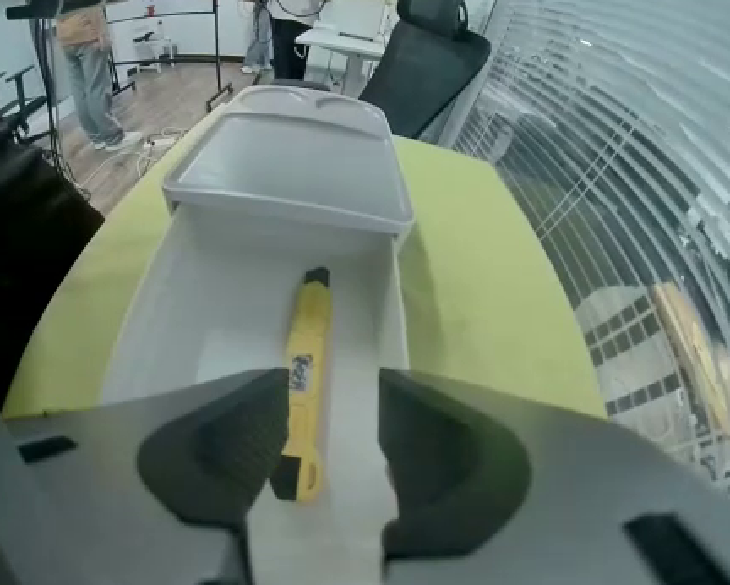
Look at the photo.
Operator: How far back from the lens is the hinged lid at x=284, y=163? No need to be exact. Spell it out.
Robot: One hundred eighty-four millimetres
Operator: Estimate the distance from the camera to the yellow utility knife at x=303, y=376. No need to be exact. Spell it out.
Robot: One hundred seventy-one millimetres
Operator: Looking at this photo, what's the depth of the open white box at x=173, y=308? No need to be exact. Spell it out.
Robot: One hundred sixty-three millimetres
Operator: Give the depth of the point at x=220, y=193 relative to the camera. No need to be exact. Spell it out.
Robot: One hundred forty-three millimetres
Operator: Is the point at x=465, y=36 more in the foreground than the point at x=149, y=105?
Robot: Yep
